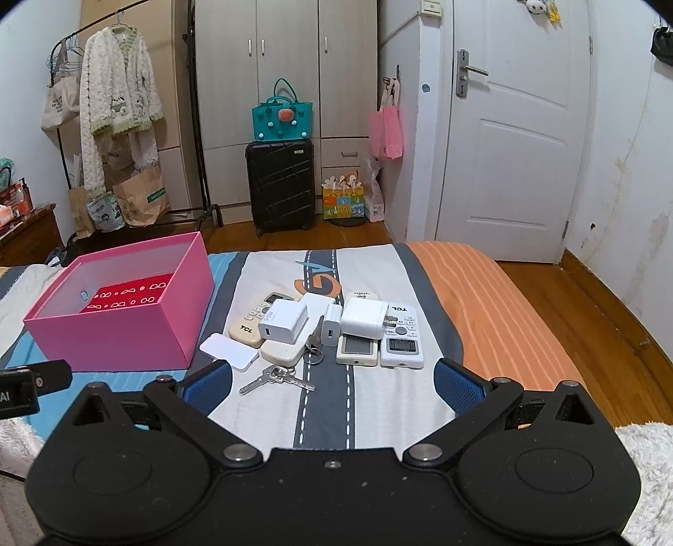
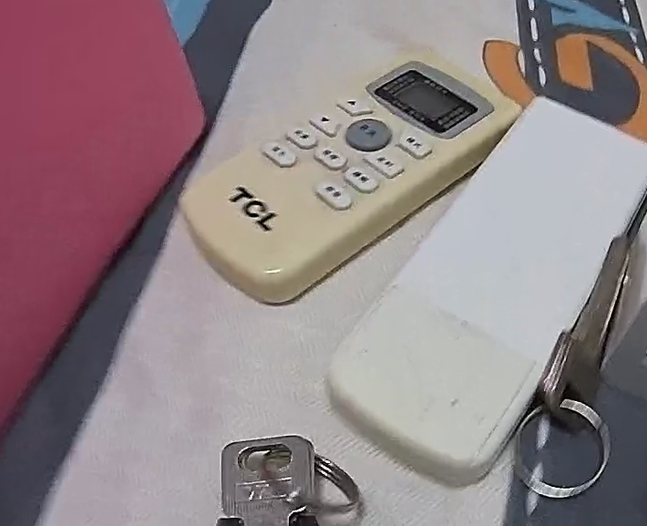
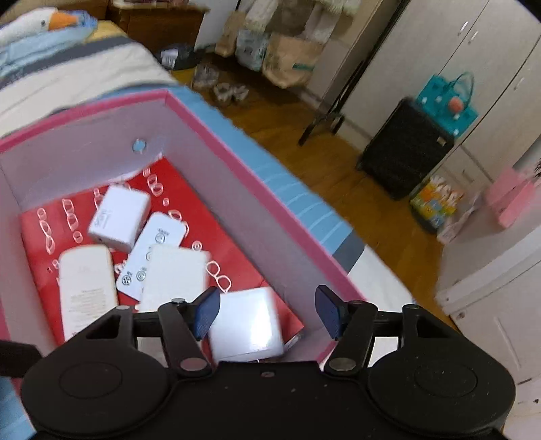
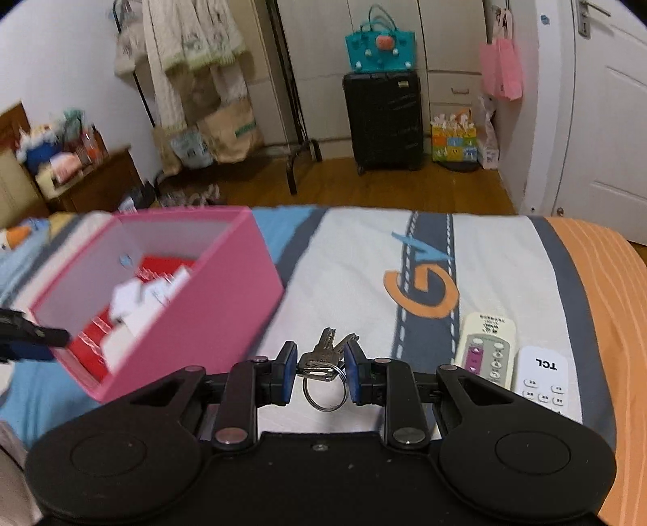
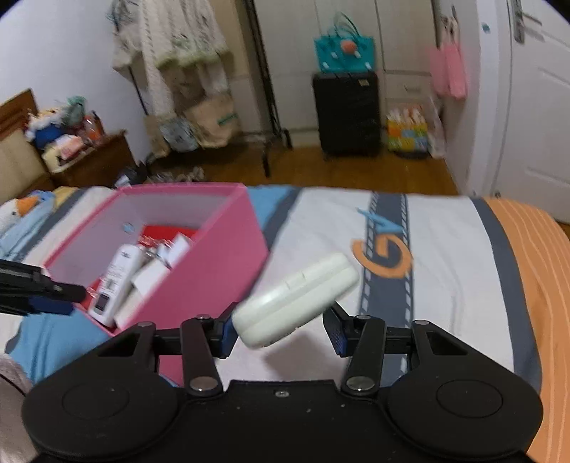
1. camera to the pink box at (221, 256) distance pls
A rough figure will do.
259 mm
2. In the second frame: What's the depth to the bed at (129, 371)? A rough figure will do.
195 mm
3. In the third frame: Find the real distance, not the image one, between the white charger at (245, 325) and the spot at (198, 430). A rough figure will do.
153 mm
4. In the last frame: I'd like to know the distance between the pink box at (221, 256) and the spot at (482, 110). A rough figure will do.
1125 mm
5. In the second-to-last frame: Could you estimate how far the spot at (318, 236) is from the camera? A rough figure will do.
390 mm
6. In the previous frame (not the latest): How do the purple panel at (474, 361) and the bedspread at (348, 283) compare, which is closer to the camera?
The purple panel
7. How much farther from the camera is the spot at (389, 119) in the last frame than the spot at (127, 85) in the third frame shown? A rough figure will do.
943 mm
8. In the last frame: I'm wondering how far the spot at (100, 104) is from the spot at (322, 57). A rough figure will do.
1378 mm
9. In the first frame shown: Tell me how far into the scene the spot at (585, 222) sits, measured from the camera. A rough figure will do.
1229 mm
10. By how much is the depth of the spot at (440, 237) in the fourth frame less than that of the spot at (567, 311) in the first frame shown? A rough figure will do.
820 mm
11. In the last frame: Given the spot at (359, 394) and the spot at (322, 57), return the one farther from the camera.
The spot at (322, 57)
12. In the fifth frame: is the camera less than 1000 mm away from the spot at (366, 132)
No
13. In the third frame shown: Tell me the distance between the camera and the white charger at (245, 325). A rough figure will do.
187 mm
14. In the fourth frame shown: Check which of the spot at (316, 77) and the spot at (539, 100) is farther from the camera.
The spot at (316, 77)
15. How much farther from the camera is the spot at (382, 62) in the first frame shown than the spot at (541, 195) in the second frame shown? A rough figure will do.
1230 mm
